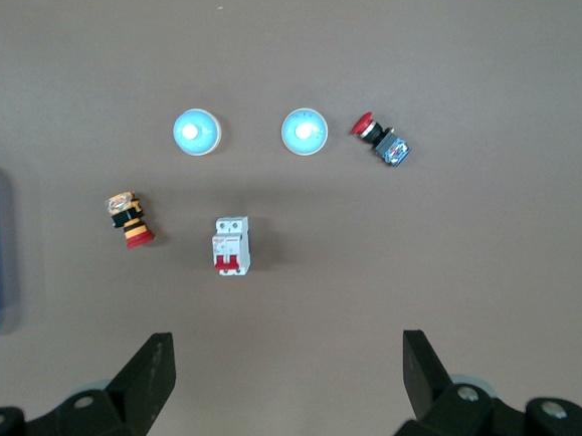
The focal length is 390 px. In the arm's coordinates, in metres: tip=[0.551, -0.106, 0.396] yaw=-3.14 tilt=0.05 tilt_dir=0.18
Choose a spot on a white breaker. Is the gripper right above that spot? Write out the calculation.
White breaker: at (232, 257)
Where the gripper would land: (316, 203)
Error right in the picture ≈ -0.107 m
Error up in the picture ≈ -0.061 m
Picture right, in the arm's axes = (cos(yaw), sin(yaw)) = (cos(-3.14), sin(-3.14)) = (-1.000, -0.002)
Picture up, in the arm's axes = (-sin(yaw), cos(yaw)) = (0.002, -1.000)
Move = error right × picture right + error up × picture up = -0.107 × (-1.000, -0.002) + (-0.061) × (0.002, -1.000) = (0.107, 0.061) m
New position = tip + move = (0.551, -0.106) + (0.107, 0.061) = (0.658, -0.045) m
Length of the move = √(0.107² + 0.061²) = 0.123 m
Lined up (within 0.02 m)? 0.123 ≥ 0.02, so no
